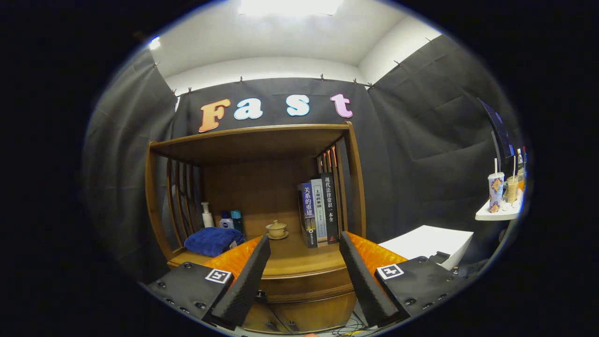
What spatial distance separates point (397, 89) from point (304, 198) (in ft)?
5.861

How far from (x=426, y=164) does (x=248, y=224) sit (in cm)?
136.4

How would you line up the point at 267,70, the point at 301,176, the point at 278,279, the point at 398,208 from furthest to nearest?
1. the point at 267,70
2. the point at 398,208
3. the point at 301,176
4. the point at 278,279

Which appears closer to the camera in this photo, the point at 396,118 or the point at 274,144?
the point at 274,144

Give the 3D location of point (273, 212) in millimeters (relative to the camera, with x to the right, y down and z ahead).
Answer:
(-138, 200, 683)

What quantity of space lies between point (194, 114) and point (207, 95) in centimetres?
30.9

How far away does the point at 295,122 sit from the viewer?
1356 millimetres

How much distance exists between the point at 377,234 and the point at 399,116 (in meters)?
1.389

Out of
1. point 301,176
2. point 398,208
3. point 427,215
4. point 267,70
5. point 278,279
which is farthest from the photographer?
point 267,70

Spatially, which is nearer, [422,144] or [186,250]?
[186,250]

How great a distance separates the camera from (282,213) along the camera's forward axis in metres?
0.690

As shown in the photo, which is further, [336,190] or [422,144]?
[422,144]

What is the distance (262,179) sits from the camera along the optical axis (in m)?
0.700

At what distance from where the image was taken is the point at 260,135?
15.63 inches

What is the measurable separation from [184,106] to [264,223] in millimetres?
1453

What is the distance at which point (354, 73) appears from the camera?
1932mm

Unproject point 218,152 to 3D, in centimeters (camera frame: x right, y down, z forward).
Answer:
(-29.7, -8.9, 47.3)

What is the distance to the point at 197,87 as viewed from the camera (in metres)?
1.257

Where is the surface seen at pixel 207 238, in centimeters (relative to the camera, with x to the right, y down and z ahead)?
(-33.4, 25.6, 41.0)

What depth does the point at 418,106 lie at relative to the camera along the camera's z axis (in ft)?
3.308

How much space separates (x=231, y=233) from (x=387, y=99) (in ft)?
6.717

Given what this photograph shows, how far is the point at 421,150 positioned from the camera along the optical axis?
40.34 inches

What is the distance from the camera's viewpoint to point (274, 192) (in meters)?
0.701
